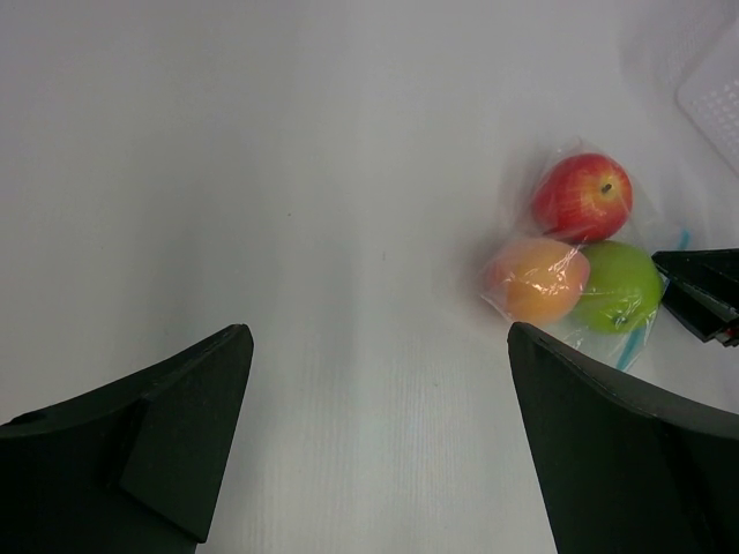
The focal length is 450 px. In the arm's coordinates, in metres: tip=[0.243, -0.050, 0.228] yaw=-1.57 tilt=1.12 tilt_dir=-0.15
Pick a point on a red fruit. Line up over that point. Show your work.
Red fruit: pixel (583, 201)
Spot straight below the gripper: (297, 360)
Error right in the picture ≈ 0.227 m
Error up in the picture ≈ 0.133 m
Picture right, in the arm's axes = (cos(yaw), sin(yaw)) = (cos(-1.57), sin(-1.57)) = (0.001, -1.000)
Picture up, in the arm's axes = (-sin(yaw), cos(yaw)) = (1.000, 0.001)
Move = error right * picture right + error up * picture up = 0.227 * (0.001, -1.000) + 0.133 * (1.000, 0.001) = (0.133, -0.227) m
Target = tip + move = (0.243, -0.050) + (0.133, -0.227) = (0.376, -0.277) m
Length of the move = sqrt(0.133^2 + (-0.227)^2) = 0.263 m
Already lined up (within 0.02 m)? 0.263 >= 0.02, so no
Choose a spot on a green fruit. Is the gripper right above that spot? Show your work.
Green fruit: pixel (621, 294)
Spot straight below the gripper: (297, 360)
Error right in the picture ≈ 0.255 m
Error up in the picture ≈ 0.054 m
Picture right, in the arm's axes = (cos(yaw), sin(yaw)) = (cos(-1.57), sin(-1.57)) = (0.001, -1.000)
Picture up, in the arm's axes = (-sin(yaw), cos(yaw)) = (1.000, 0.001)
Move = error right * picture right + error up * picture up = 0.255 * (0.001, -1.000) + 0.054 * (1.000, 0.001) = (0.054, -0.255) m
Target = tip + move = (0.243, -0.050) + (0.054, -0.255) = (0.297, -0.305) m
Length of the move = sqrt(0.054^2 + (-0.255)^2) = 0.261 m
Lined up (within 0.02 m)? 0.261 >= 0.02, so no
